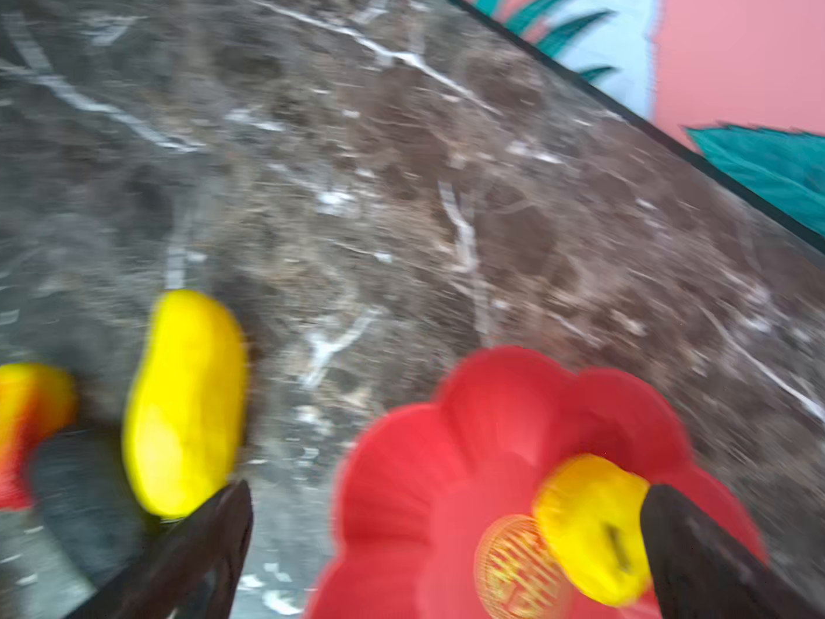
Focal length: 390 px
To bring the bumpy yellow fruit @ (182,428) to the middle of the view, should the viewport pan right or left? Answer: left
Camera's-eye view: which sideways move, left or right, would risk hitting the bumpy yellow fruit @ (182,428)? Answer: left
